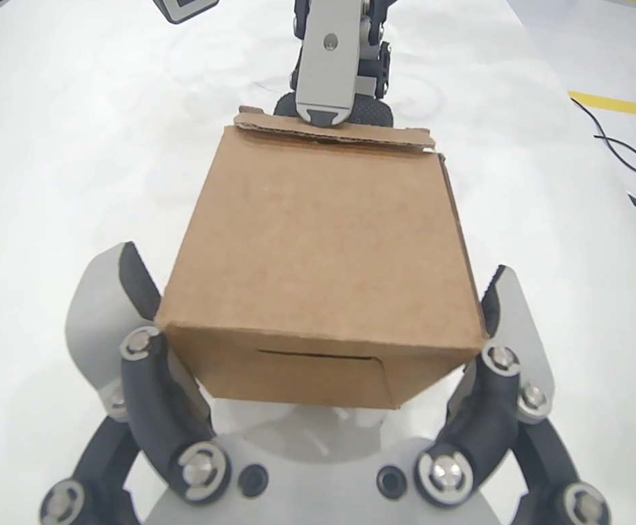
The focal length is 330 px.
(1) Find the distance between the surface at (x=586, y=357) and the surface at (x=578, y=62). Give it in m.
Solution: About 2.163 metres apart.
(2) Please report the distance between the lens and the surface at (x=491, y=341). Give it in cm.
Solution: 8.7 centimetres or so.
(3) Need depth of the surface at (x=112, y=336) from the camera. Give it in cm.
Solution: Around 8.6 centimetres.
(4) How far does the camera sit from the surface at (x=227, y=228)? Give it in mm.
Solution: The camera is 95 millimetres from the surface at (x=227, y=228).
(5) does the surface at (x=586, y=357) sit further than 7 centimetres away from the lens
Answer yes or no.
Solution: yes
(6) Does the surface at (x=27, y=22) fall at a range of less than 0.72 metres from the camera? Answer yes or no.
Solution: yes
